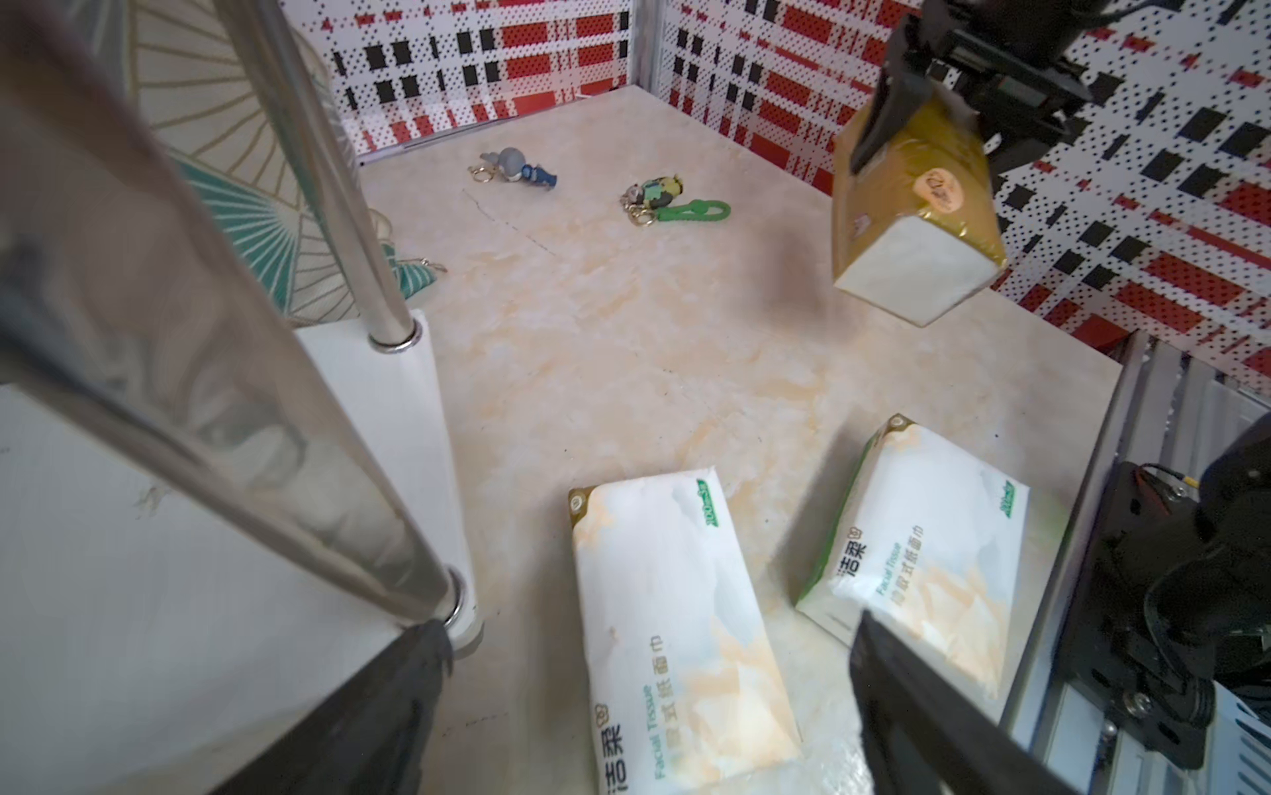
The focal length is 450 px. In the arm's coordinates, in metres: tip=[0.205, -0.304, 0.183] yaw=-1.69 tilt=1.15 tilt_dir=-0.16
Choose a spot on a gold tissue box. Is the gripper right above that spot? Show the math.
Gold tissue box: at (915, 205)
Where the gripper would land: (612, 711)
Error right in the picture ≈ 0.166 m
Error up in the picture ≈ 0.228 m
Picture right, in the arm's axes = (cos(yaw), sin(yaw)) = (cos(-1.69), sin(-1.69)) = (-0.119, -0.993)
Picture up, in the arm's axes = (-sin(yaw), cos(yaw)) = (0.993, -0.119)
Move = error right × picture right + error up × picture up = 0.166 × (-0.119, -0.993) + 0.228 × (0.993, -0.119) = (0.207, -0.192) m
Goal = tip + move = (0.205, -0.304) + (0.207, -0.192) = (0.412, -0.496) m
Distance to move = √(0.207² + (-0.192)²) = 0.282 m
Lined up (within 0.02 m)? 0.282 ≥ 0.02, so no
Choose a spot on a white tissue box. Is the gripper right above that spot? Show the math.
White tissue box: at (674, 619)
Where the gripper would land: (612, 711)
Error right in the picture ≈ 0.027 m
Error up in the picture ≈ 0.033 m
Picture right, in the arm's axes = (cos(yaw), sin(yaw)) = (cos(-1.69), sin(-1.69)) = (-0.119, -0.993)
Picture up, in the arm's axes = (-sin(yaw), cos(yaw)) = (0.993, -0.119)
Move = error right × picture right + error up × picture up = 0.027 × (-0.119, -0.993) + 0.033 × (0.993, -0.119) = (0.030, -0.031) m
Goal = tip + move = (0.205, -0.304) + (0.030, -0.031) = (0.235, -0.335) m
Distance to move = √(0.030² + (-0.031)²) = 0.043 m
Lined up (within 0.02 m)? 0.043 ≥ 0.02, so no
